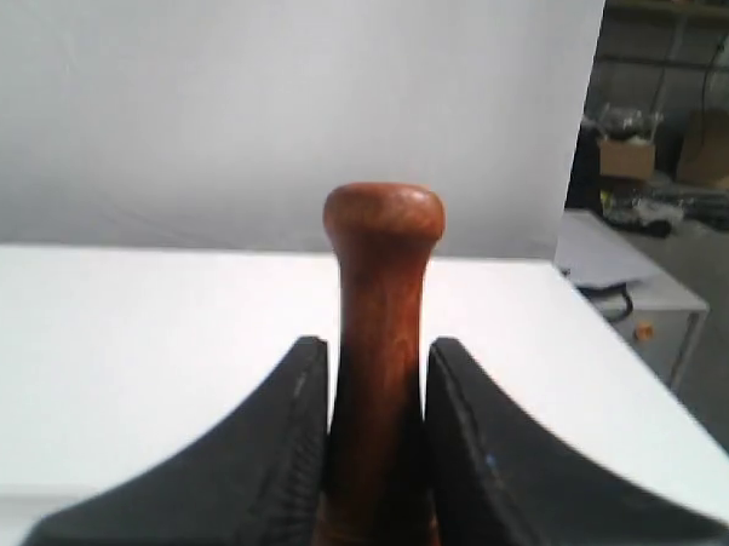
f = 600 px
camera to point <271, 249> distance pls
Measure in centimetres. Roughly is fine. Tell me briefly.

70 cm, roughly.

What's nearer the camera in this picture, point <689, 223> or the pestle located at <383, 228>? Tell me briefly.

The nearer one is the pestle located at <383, 228>.

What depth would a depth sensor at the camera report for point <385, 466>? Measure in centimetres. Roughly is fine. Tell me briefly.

Roughly 11 cm from the viewpoint.

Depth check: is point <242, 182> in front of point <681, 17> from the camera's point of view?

Yes.

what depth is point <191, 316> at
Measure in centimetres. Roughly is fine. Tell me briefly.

I'd estimate 48 cm.

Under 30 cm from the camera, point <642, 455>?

No.

